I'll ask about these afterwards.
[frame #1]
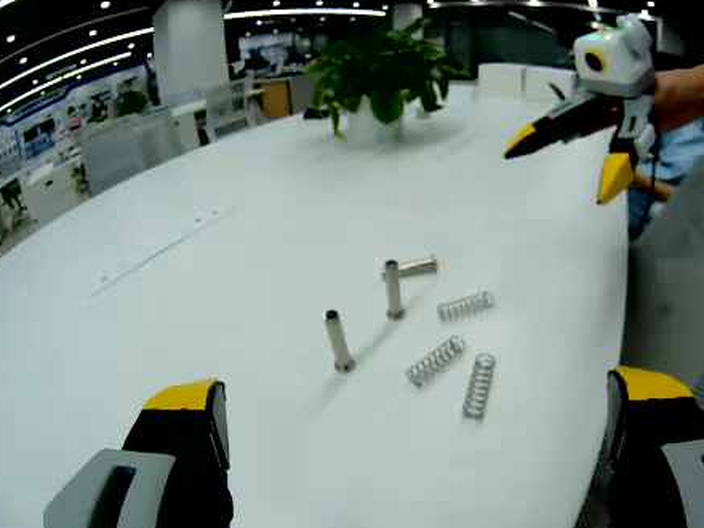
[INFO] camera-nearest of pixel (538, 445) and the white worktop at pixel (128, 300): Pixel (538, 445).
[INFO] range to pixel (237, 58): 504.2 centimetres.
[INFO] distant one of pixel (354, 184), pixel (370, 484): Pixel (354, 184).
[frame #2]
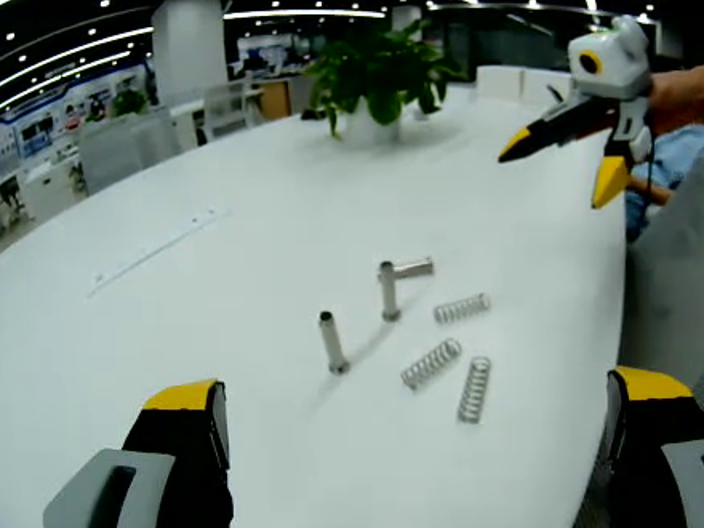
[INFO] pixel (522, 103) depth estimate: 119.8 centimetres.
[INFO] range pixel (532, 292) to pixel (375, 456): 22.2 centimetres.
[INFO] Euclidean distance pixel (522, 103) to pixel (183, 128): 248.8 centimetres.
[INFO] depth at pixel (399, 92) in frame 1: 66.4 centimetres.
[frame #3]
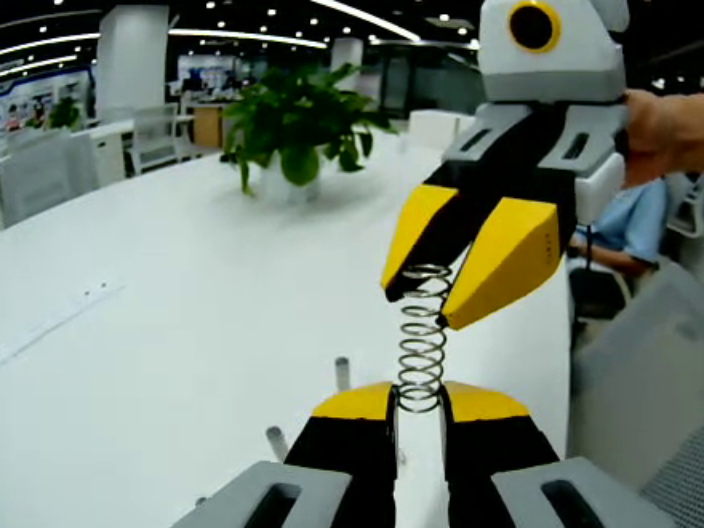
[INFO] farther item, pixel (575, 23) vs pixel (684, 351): Pixel (684, 351).
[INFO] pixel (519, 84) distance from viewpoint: 14.2 centimetres.
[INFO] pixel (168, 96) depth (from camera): 469.4 centimetres.
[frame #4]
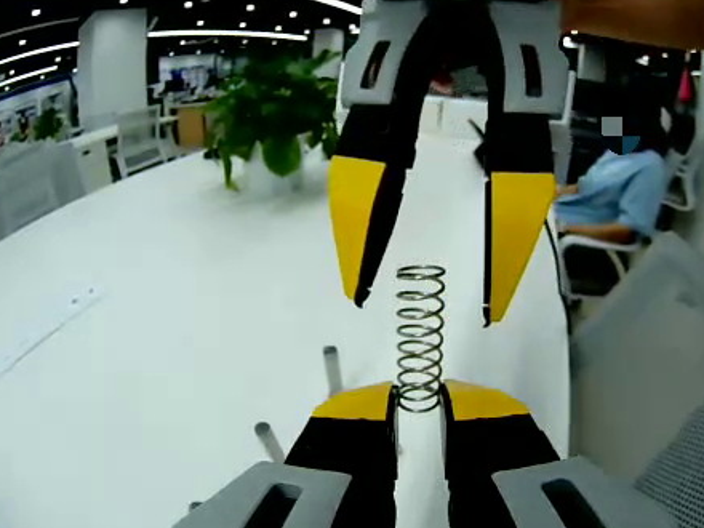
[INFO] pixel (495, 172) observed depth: 9.5 centimetres.
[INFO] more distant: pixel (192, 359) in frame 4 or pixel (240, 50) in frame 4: Pixel (240, 50) in frame 4.
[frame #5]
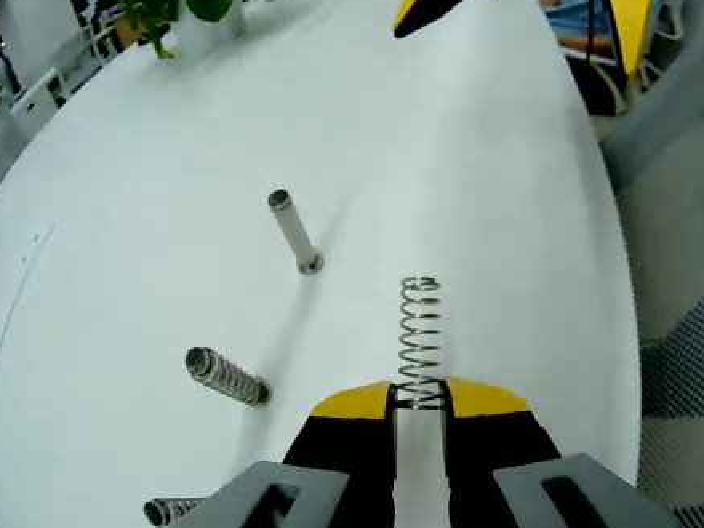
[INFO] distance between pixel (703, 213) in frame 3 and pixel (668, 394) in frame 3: 232.7 centimetres.
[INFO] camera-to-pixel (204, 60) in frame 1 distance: 437.3 centimetres.
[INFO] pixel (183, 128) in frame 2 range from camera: 239.4 centimetres.
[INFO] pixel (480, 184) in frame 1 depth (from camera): 52.7 centimetres.
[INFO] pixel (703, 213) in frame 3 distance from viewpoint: 129.0 centimetres.
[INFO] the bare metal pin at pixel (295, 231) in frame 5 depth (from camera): 17.7 centimetres.
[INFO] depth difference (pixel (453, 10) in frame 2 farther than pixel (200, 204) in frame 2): 384.6 centimetres.
